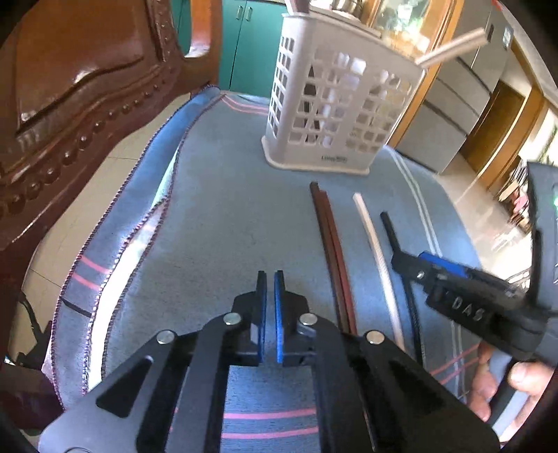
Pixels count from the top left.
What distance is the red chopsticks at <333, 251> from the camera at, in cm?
Estimated at 16.3 cm.
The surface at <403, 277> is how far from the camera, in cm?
Roughly 15.8 cm.
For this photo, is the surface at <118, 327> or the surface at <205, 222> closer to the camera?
The surface at <118, 327>, it seems.
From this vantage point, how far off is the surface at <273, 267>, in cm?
The surface at <273, 267> sits about 14.6 cm away.
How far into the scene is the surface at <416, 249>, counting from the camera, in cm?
About 18.4 cm from the camera.
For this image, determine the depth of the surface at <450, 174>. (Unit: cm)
I'd say 163.0 cm.
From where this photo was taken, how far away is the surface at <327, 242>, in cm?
16.7 cm, roughly.
